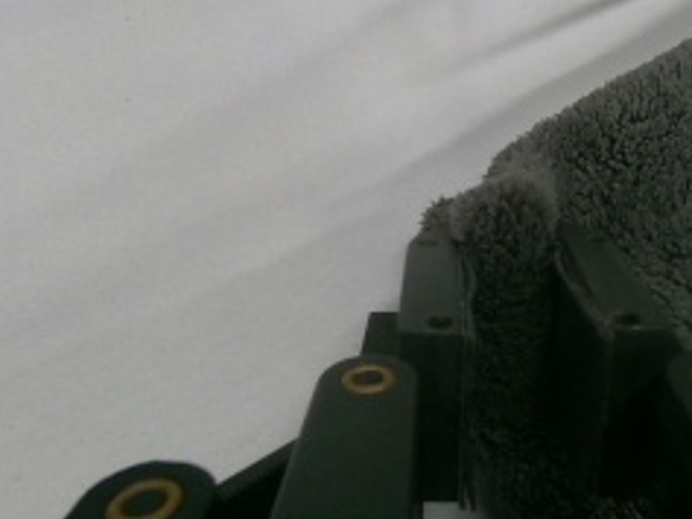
the camera and the spot at (383, 153) less than 9 in apart? (Y/N)
Answer:
Y
What's the distance to the spot at (392, 190) from the camera position? No need to be exact. Use a full sentence.
Answer:
Along the camera's viewing axis, the spot at (392, 190) is 5 in out.
Could you estimate how far the spot at (448, 470) is from the camera? No need to be exact. Use a full sentence.
Answer:
The range from the camera to the spot at (448, 470) is 3 in.
How far does the spot at (410, 199) lie from the point of view of this shot? No need to be exact. Use a full sentence.
Answer:
The distance between the lens and the spot at (410, 199) is 5 in.
Of the two, the spot at (71, 190) and the spot at (521, 290), which one is farther back? Use a full sentence.
Answer:
Between the spot at (71, 190) and the spot at (521, 290), the object deeper in the scene is the spot at (71, 190).
Say the depth of the spot at (392, 246). No need to be exact. Use a full sentence.
Answer:
Looking through the camera, the spot at (392, 246) is about 5 in away.
